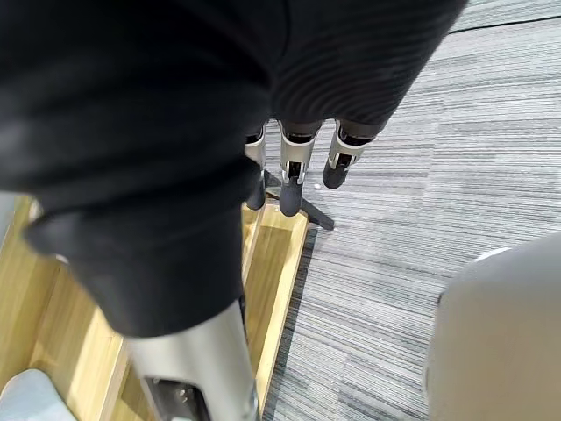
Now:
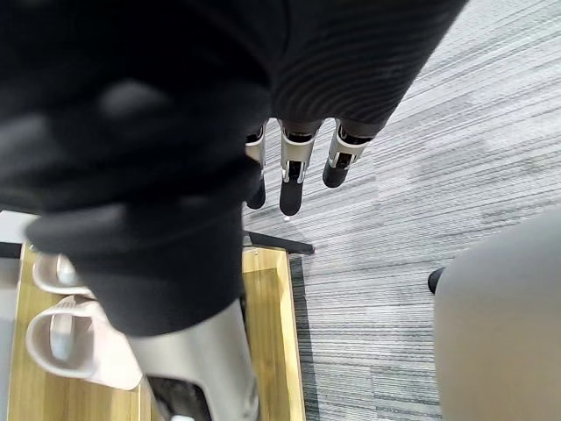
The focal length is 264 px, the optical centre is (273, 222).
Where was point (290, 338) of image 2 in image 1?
[282, 301]
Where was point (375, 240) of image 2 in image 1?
[401, 238]
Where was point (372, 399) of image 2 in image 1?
[339, 383]
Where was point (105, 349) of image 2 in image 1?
hidden
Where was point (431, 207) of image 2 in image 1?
[474, 224]
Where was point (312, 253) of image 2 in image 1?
[331, 229]
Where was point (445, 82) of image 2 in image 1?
[544, 98]
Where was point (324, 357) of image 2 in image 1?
[306, 330]
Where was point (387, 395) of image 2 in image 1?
[355, 384]
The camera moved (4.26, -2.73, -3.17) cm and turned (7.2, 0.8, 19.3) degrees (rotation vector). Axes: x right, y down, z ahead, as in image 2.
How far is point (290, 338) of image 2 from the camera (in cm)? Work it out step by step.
Same point in image 1: (282, 301)
Lens distortion: small
Without the rotation = (282, 301) rotated by (-7.2, -0.8, -19.3) degrees = (311, 331)
Disparity in x = 311 − 290 = 21 px
Pixels from centre = 311 − 273 = 38 px
Depth = (focal length × move right − pixels from centre × move ahead) / disparity = (264 × 4.26 − 38 × (-3.17)) / 21 = (1124.64 − (-120.46)) / 21 = 1245.1 / 21 = 59.3 cm
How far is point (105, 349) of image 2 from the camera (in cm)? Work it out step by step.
Same point in image 1: hidden, so can't triangulate
Depth by eye ≈ 31.2 cm
